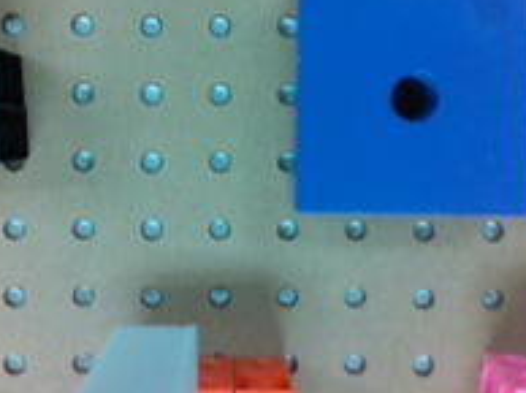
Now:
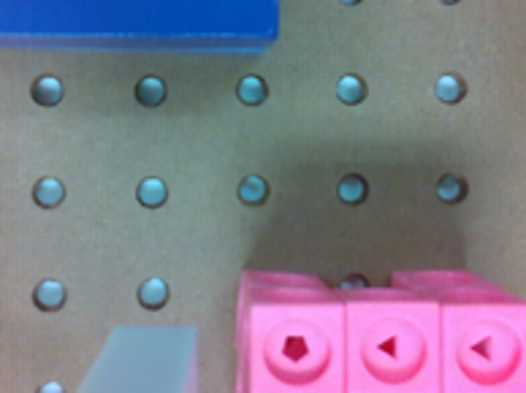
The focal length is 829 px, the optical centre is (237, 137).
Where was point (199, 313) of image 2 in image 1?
[453, 379]
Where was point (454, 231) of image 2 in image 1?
out of view
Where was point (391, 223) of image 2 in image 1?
out of view
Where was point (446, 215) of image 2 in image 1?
out of view
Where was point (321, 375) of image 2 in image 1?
out of view
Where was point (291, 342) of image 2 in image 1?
out of view
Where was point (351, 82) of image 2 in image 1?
out of view
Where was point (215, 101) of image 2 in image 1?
[467, 238]
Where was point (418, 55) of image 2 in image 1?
out of view
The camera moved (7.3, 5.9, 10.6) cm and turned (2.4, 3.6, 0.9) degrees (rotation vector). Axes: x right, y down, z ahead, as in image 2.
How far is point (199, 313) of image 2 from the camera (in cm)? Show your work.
Same point in image 1: (453, 379)
Lens distortion: small
Corrected for the turn = (453, 379) rotated by (-2.4, -3.6, -0.9) degrees = (405, 410)
Parallax in x = 405 - 199 = 206 px
Pixels from centre = 405 - 237 = 168 px
Depth = (focal length * move right - pixels from centre * move ahead) / parallax = (829 * 7.3 - 168 * 10.6) / 206 = (6051.7 - 1780.8) / 206 = 4270.9 / 206 = 20.7 cm
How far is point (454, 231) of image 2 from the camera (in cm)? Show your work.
Same point in image 1: out of view, so can't triangulate
Estimated depth ≈ 21.2 cm
